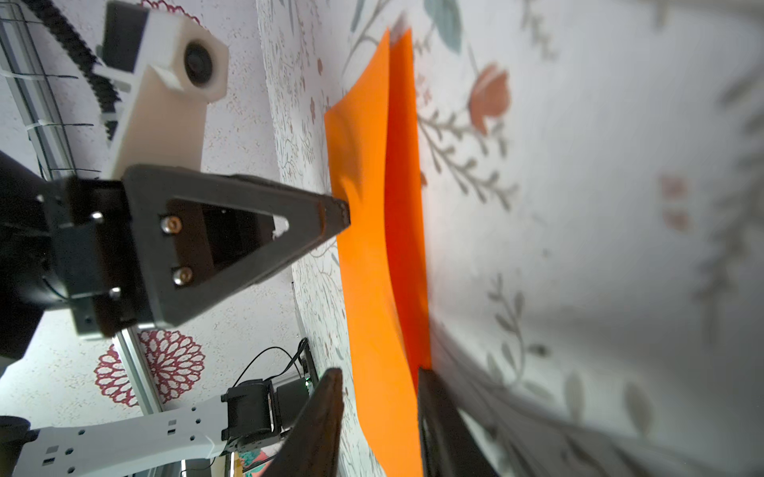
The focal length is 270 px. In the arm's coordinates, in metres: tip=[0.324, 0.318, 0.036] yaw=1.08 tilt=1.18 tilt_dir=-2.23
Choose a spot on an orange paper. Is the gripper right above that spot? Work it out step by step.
Orange paper: pixel (370, 138)
Going straight down, the gripper lands at: (410, 372)
Error right in the image ≈ -0.035 m
Error up in the image ≈ 0.078 m
Image right, in the arm's axes = (cos(yaw), sin(yaw)) = (cos(1.08), sin(1.08)) = (0.471, 0.882)
Image up, in the arm's axes = (-sin(yaw), cos(yaw)) = (-0.882, 0.471)
Move = error right × image right + error up × image up = -0.035 × (0.471, 0.882) + 0.078 × (-0.882, 0.471) = (-0.085, 0.006) m
Goal = tip + move = (0.324, 0.318) + (-0.085, 0.006) = (0.239, 0.324) m
Distance to move = √((-0.085)² + 0.006²) = 0.085 m
Lined up (within 0.02 m)? 0.085 ≥ 0.02, so no
